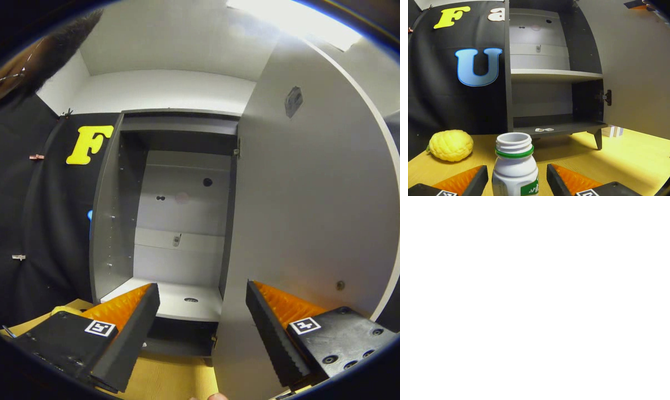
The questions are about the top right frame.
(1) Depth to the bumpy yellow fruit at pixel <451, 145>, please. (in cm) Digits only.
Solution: 29.0
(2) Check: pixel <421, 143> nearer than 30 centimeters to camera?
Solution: no
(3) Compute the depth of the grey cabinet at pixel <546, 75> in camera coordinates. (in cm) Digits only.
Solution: 36.8
